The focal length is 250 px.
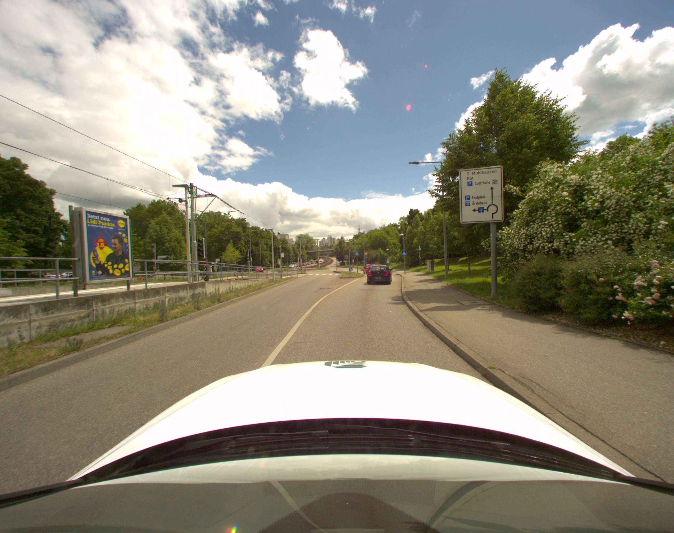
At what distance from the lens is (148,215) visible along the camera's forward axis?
7045cm

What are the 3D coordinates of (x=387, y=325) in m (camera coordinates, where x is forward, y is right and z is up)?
(6.36, 1.15, -1.50)

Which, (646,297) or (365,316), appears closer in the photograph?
(646,297)

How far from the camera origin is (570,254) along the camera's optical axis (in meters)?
6.33

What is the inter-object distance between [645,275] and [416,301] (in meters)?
5.54

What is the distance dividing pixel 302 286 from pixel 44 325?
13038 millimetres

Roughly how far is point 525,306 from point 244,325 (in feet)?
23.6

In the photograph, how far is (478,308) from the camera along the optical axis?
7.41m

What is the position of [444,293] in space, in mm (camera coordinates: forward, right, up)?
(10814, 4415, -1224)

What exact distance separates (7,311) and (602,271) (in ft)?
36.9

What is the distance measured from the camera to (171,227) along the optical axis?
35.6 meters

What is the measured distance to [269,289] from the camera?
1579 cm

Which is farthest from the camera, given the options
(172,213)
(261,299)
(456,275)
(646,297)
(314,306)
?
(172,213)

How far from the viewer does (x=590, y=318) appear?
16.8 ft

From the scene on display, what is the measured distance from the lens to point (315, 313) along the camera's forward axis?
26.2ft

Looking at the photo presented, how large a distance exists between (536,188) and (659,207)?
270 centimetres

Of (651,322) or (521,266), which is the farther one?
(521,266)

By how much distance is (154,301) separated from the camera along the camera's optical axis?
27.0 ft

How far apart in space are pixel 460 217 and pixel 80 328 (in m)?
11.3

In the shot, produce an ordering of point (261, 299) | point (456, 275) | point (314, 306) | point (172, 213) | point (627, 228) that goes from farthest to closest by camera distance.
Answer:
point (172, 213) > point (456, 275) > point (261, 299) > point (314, 306) > point (627, 228)

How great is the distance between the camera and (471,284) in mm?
12721

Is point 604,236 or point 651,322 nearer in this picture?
point 651,322

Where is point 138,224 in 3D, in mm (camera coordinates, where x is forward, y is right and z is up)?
(69282, -55700, 10866)
